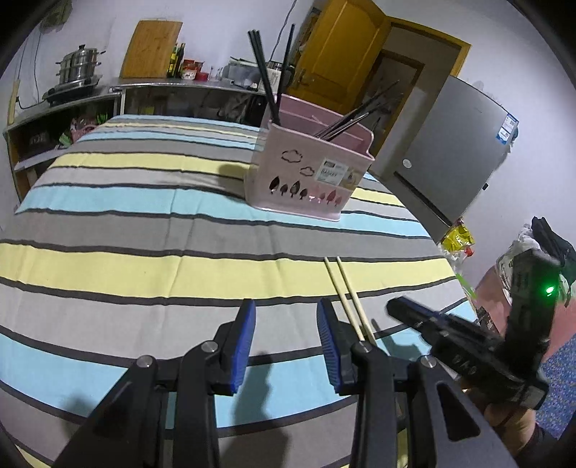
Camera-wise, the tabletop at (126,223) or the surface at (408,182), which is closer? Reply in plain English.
The tabletop at (126,223) and the surface at (408,182) differ in depth, and the closer of them is the tabletop at (126,223).
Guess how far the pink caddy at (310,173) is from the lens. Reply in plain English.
In this image, the depth of the pink caddy at (310,173) is roughly 26.3 cm.
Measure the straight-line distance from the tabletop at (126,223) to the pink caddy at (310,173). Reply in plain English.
Between the tabletop at (126,223) and the pink caddy at (310,173), the distance is 22.0 cm.
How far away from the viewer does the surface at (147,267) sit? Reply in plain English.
Seen from the camera, the surface at (147,267) lies at a depth of 16.9 cm.
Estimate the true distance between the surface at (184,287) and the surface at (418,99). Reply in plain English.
A straight line from the surface at (184,287) to the surface at (418,99) would be 331.6 cm long.
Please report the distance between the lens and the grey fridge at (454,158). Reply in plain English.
The grey fridge at (454,158) lies at roughly 86.8 cm from the camera.
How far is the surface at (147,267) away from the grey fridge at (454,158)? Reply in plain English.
The grey fridge at (454,158) lies at a distance from the surface at (147,267) of about 134.6 cm.
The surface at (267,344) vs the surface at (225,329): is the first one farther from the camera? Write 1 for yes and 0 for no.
1
